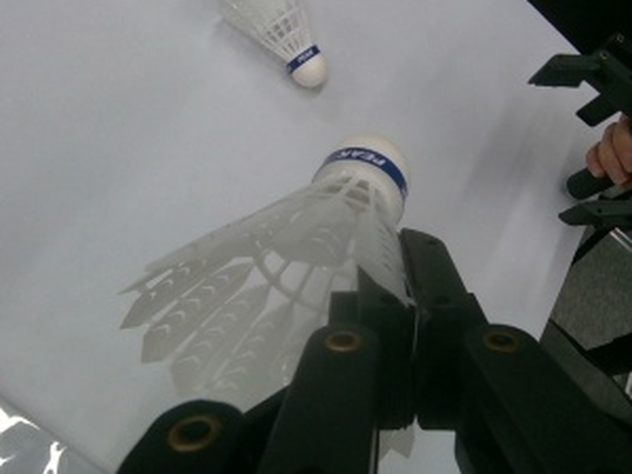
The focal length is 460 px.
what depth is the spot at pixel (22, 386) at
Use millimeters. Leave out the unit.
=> 235
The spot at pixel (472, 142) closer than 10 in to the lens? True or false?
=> false
